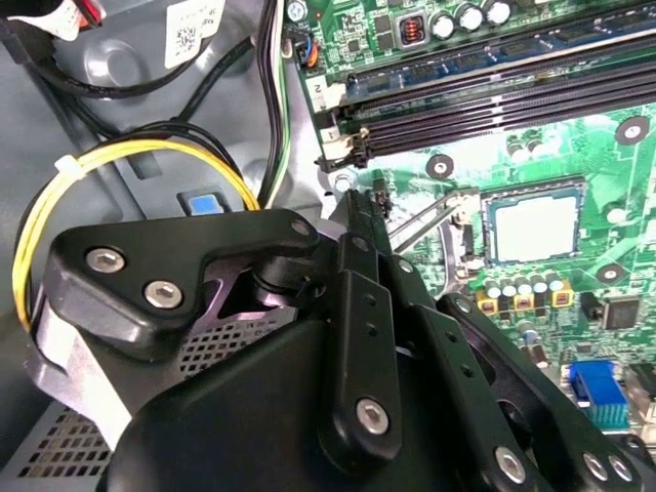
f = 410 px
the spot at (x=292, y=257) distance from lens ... 10.9 cm
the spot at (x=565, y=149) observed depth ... 16.7 cm
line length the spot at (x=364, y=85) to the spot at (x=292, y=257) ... 7.1 cm
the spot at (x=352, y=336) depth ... 7.8 cm
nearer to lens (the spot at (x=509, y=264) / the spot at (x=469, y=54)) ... the spot at (x=469, y=54)
